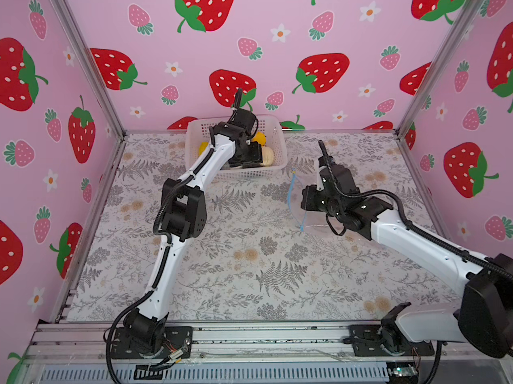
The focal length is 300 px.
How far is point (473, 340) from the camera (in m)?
0.453
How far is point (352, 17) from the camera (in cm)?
92.1
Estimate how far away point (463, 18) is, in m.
0.891
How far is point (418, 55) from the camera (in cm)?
102.2
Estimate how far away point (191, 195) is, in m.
0.626
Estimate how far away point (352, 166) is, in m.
1.123
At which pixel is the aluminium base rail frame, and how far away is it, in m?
(60, 352), 0.744 m
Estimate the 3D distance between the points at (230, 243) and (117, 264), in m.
0.345
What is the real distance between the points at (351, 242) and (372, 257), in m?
0.070
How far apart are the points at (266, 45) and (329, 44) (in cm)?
21.2
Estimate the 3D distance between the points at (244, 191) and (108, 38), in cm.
68.6
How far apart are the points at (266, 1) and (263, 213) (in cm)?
66.6
